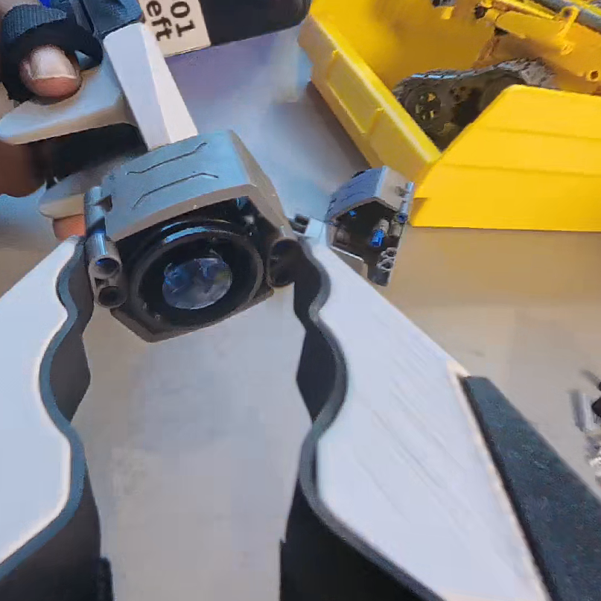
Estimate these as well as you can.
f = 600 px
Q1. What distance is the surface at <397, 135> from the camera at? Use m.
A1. 0.373 metres

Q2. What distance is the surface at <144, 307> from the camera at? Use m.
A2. 0.131 metres

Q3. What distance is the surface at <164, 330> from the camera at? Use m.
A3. 0.139 metres

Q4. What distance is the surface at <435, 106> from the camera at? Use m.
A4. 0.461 metres

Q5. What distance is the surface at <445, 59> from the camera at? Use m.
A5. 0.536 metres

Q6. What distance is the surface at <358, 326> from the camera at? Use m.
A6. 0.106 metres

